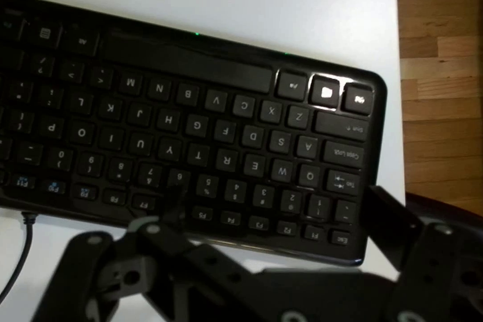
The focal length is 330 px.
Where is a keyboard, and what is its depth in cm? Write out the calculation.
Pixel: (94, 108)
Edge pixels: (125, 225), (159, 26)
Size in pixels = sqrt((159 - 125)**2 + (225 - 26)**2) = 202 px
True size ~ 13.4 cm
Depth = focal length * true size / size in pixels = 330 * 13.4 / 202 = 21.9 cm
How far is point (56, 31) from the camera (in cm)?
21.1
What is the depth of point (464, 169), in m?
0.999
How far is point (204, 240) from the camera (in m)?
0.218
